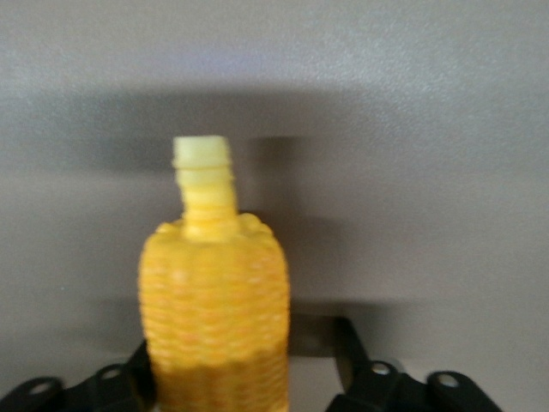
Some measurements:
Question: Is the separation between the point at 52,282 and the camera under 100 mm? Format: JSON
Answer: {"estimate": false}

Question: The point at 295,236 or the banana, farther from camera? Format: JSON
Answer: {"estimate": null}

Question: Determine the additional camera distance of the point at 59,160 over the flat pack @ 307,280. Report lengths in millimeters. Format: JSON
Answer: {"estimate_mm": null}

